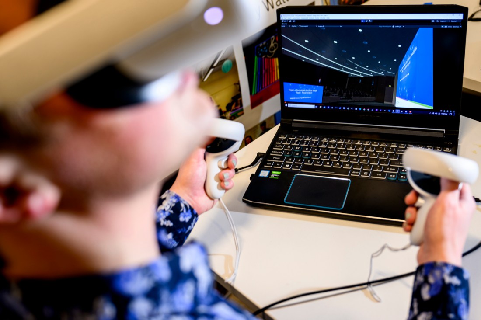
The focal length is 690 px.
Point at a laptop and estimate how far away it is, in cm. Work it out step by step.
Position in the image: (360, 107)
Edge pixels: (292, 211), (427, 5)
Span in pixels = √((427 − 292)² + (211 − 5)²) = 246 px
Physical span ≈ 41.9 cm
Depth = focal length × physical span / span in pixels = 690 × 41.9 / 246 = 117.5 cm
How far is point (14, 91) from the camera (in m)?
0.631
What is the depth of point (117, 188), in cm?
69.9
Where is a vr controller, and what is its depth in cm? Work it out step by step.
Position in the image: (430, 180)
Edge pixels: (411, 243), (447, 153)
Span in pixels = √((447 − 411)² + (243 − 153)²) = 97 px
Physical span ≈ 13.2 cm
Depth = focal length × physical span / span in pixels = 690 × 13.2 / 97 = 93.9 cm
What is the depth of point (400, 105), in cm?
118.5
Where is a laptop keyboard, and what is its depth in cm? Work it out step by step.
Position in the image: (341, 156)
Edge pixels: (269, 153), (451, 151)
Span in pixels = √((451 − 269)² + (153 − 151)²) = 182 px
Physical span ≈ 31.1 cm
Depth = focal length × physical span / span in pixels = 690 × 31.1 / 182 = 117.9 cm
